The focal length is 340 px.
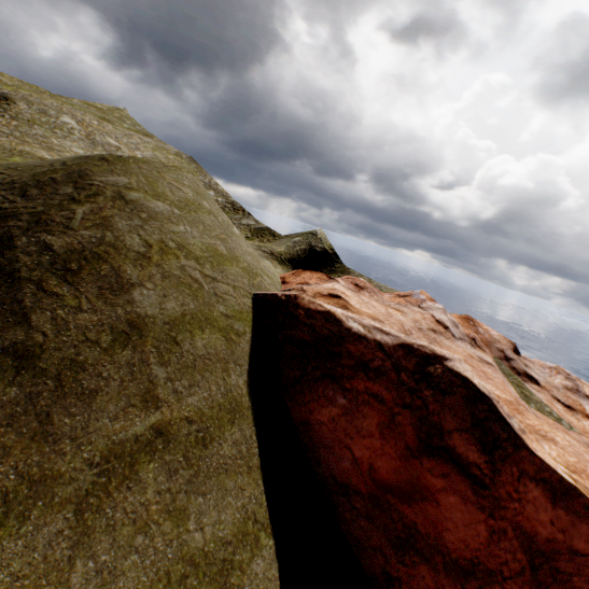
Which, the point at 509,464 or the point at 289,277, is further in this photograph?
the point at 289,277

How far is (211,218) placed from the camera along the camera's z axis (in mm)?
19103

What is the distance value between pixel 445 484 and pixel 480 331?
19474 mm

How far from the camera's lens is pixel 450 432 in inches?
522

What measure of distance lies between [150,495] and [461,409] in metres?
11.0

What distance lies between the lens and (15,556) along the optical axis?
830 centimetres

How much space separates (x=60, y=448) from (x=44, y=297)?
16.1ft

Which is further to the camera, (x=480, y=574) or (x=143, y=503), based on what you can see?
(x=480, y=574)

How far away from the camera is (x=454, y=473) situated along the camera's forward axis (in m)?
12.9

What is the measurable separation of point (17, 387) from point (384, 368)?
40.9ft

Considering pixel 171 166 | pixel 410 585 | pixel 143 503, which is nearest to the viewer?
pixel 143 503

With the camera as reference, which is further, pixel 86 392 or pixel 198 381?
pixel 198 381

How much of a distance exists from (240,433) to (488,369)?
17104mm

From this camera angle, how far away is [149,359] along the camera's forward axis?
12.3 metres

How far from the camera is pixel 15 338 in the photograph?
34.9 feet

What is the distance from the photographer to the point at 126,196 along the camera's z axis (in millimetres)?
15831

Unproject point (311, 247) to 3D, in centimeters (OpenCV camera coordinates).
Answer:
(196, -525, 3740)

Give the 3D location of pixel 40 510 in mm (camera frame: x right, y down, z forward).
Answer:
(-6209, 5280, 8913)

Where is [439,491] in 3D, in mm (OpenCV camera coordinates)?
(5357, 7188, 12856)

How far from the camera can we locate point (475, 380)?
1353 centimetres

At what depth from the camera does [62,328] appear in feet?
37.3

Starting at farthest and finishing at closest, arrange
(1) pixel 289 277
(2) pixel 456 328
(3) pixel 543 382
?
(3) pixel 543 382, (2) pixel 456 328, (1) pixel 289 277

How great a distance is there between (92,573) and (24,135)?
36.7 metres
